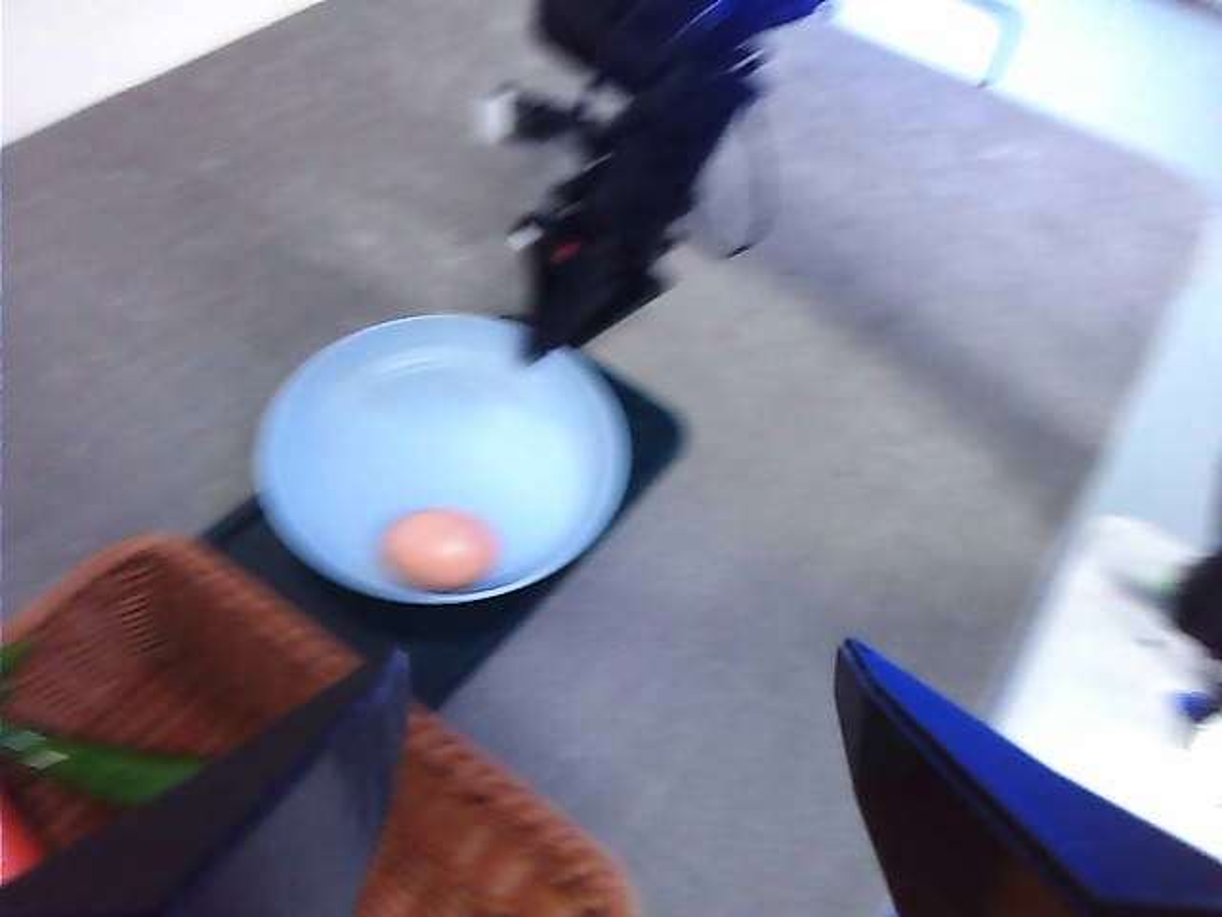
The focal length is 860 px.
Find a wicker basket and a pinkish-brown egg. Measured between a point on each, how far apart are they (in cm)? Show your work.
Wicker basket: pixel (167, 650), depth ≈ 42.9 cm
Pinkish-brown egg: pixel (440, 549), depth ≈ 45.2 cm
Difference in the image plane ≈ 13.7 cm
Depth difference = 45.2 − 42.9 = 2.3 cm
Straight-line distance = √(difference in the image plane² + depth difference²) = √(13.7² + 2.3²) = 13.9 cm
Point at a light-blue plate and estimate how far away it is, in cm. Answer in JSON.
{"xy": [413, 415], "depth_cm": 54.9}
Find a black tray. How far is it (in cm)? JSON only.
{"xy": [447, 640], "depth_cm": 46.0}
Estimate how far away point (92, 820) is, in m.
0.385
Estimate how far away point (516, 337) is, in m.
0.577
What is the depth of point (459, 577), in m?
0.455
